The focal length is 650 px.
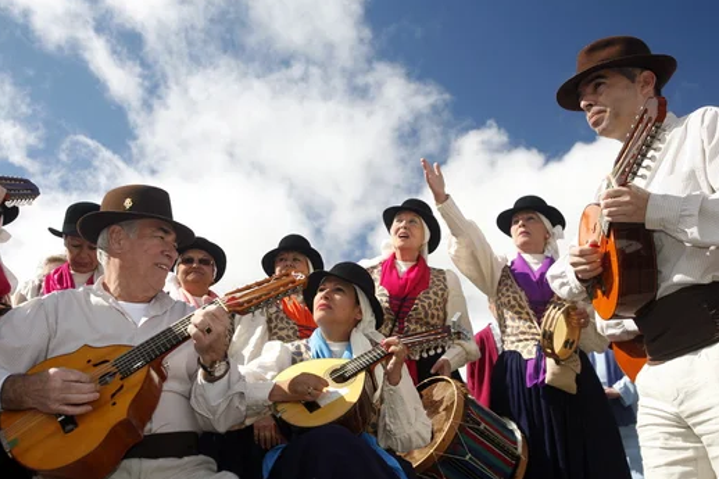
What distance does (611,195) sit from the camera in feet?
8.62

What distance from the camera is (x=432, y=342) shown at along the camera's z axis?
482cm

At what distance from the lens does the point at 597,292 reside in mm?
3040

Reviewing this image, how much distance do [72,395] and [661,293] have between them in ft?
8.16

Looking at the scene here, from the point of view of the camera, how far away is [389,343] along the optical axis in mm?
4229

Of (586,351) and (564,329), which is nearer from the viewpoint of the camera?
(564,329)

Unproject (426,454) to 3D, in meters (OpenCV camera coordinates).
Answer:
(0.44, 1.40, 4.21)

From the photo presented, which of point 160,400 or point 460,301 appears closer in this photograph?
point 160,400

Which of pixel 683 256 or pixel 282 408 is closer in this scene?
pixel 683 256

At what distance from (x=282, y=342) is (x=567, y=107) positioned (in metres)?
2.67

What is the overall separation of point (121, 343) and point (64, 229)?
2.06 m

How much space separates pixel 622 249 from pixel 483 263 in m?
2.70

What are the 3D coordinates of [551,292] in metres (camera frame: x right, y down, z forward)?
(1.52, 0.42, 5.17)

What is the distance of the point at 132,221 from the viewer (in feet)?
11.7

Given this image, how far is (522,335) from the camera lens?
5.17m

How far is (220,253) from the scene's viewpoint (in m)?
5.76

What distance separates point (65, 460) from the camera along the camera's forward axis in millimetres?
2594

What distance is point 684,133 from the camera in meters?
2.81

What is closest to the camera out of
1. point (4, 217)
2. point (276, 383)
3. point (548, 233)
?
point (276, 383)

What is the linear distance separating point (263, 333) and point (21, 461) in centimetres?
252

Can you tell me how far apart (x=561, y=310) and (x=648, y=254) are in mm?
1605

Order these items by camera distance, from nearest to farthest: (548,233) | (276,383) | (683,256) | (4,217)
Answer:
(683,256) → (276,383) → (4,217) → (548,233)

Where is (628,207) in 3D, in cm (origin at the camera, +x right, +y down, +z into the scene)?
(105, -12, 257)
